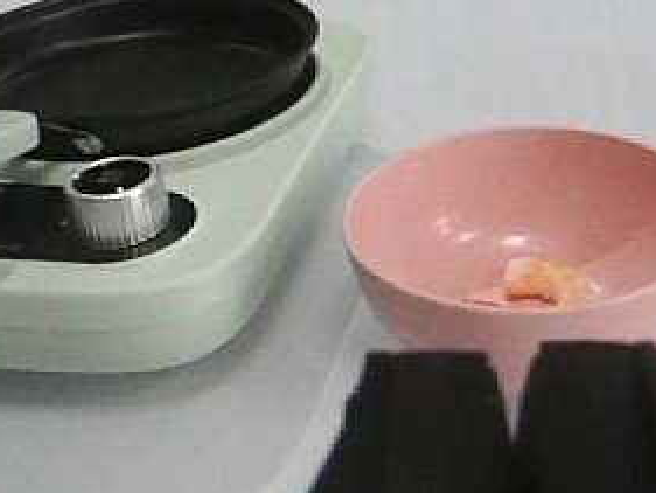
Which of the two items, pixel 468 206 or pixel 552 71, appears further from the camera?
pixel 552 71

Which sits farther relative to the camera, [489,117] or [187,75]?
[489,117]

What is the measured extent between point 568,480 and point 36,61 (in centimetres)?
50.6

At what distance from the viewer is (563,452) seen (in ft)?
0.316

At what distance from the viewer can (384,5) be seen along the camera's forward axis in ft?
2.526

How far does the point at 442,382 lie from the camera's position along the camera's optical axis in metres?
0.105

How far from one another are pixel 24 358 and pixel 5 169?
0.276 feet

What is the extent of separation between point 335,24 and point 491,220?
0.568 feet

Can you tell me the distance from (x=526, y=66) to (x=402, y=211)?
266mm

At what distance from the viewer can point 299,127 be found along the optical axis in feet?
1.554

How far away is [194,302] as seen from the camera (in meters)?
0.389

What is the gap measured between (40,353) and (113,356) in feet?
0.081

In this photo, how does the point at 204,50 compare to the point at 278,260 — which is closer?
the point at 278,260

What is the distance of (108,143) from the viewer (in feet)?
1.501

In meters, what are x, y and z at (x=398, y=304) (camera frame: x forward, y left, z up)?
(0.370, -0.022, -0.019)

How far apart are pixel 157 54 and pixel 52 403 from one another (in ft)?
0.657

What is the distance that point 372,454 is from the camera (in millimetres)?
97

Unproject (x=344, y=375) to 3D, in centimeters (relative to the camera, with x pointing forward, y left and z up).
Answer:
(42.5, -0.6, -4.6)

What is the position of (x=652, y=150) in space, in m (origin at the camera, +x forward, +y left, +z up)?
(0.428, -0.124, 0.036)

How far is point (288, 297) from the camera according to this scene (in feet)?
1.545

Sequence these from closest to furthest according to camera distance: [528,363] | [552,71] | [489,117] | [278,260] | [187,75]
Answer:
[528,363]
[278,260]
[187,75]
[489,117]
[552,71]

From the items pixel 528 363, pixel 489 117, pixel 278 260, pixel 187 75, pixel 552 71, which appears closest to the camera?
pixel 528 363

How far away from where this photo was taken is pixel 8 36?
1.825 feet
